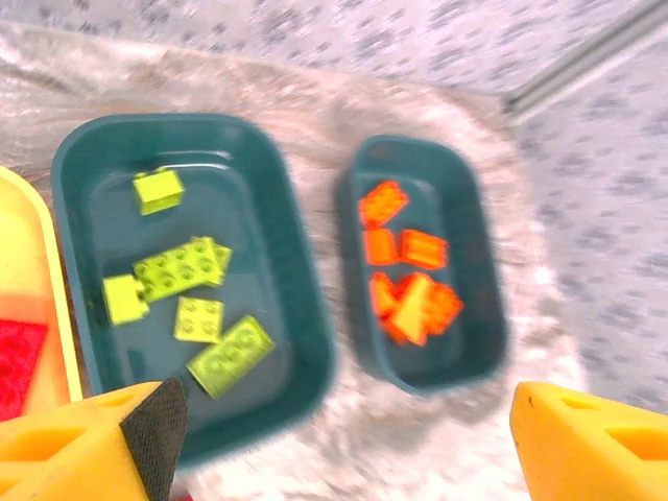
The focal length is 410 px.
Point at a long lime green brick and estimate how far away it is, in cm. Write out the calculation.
Position in the image: (221, 364)
Edges: (199, 383), (263, 330)
Apparent size = sqrt((263 - 199)^2 + (383 - 330)^2) = 83 px
Actual size ≈ 6.4 cm
Depth = focal length * actual size / apparent size = 410 * 6.4 / 83 = 31.6 cm
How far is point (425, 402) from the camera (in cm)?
42.2
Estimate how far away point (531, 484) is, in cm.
8.4
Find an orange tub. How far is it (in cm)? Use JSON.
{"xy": [31, 276], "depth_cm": 28.7}
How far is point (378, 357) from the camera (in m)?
0.339
